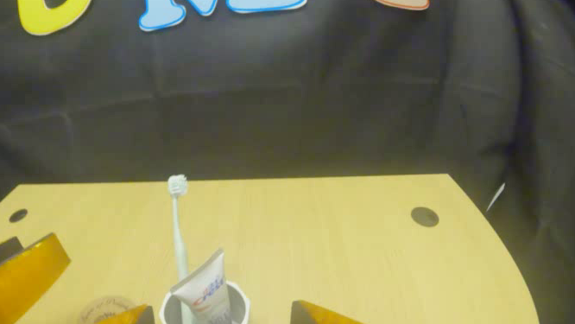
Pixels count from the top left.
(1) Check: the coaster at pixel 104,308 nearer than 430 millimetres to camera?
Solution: yes
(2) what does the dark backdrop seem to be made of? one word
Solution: fabric
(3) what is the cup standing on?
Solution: a pale wooden table
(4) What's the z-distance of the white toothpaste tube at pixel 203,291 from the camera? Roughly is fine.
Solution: ~149 millimetres
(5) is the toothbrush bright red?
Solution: no, it's white
